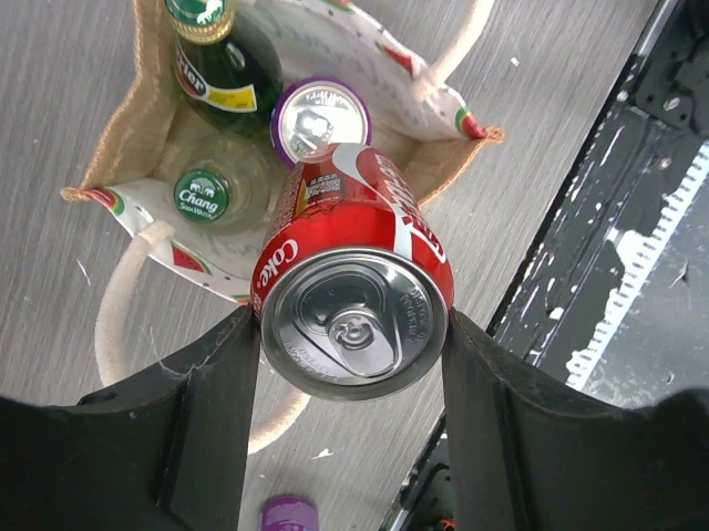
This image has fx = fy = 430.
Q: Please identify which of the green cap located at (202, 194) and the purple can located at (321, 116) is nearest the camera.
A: green cap
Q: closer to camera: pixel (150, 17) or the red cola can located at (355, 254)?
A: red cola can located at (355, 254)
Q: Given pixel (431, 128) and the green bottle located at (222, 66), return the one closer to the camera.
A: green bottle located at (222, 66)
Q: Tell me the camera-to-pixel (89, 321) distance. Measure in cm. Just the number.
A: 39.0
